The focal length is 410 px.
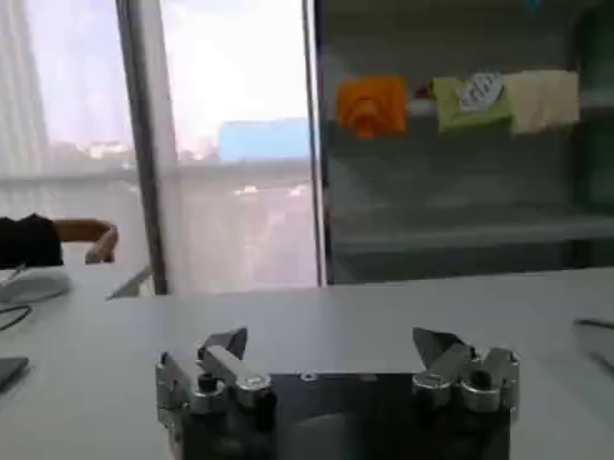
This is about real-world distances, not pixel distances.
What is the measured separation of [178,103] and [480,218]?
1.22 meters

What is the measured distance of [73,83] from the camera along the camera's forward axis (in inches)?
65.58

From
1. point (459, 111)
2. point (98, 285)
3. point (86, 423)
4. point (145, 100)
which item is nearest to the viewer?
point (86, 423)

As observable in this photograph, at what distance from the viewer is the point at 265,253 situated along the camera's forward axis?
1.76 m

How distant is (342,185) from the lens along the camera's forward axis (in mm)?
1489

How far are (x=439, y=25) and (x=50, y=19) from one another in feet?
4.87

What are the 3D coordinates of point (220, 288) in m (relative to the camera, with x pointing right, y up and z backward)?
(-0.376, -0.254, -1.799)

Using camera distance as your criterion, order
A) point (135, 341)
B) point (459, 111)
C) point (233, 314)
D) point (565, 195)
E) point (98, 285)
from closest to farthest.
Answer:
point (135, 341), point (233, 314), point (98, 285), point (459, 111), point (565, 195)

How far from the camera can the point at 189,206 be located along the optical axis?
1.74 m

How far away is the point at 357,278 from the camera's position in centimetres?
152.6

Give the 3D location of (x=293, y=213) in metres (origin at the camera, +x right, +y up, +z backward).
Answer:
(-0.057, 0.070, -1.723)

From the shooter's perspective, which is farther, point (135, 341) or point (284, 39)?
point (284, 39)

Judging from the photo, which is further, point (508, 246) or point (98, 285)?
point (508, 246)

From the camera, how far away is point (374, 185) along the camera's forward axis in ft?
4.89

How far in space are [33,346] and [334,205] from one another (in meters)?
1.14

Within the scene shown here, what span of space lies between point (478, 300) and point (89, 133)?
66.87 inches

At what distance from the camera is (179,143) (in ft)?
5.55

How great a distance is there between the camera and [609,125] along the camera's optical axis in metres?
1.31

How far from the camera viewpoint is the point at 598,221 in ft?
3.97

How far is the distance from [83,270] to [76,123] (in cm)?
119.4

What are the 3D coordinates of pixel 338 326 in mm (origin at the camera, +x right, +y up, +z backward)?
(36, -111, -471)

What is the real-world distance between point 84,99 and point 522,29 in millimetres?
1678

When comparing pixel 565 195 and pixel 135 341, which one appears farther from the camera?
pixel 565 195
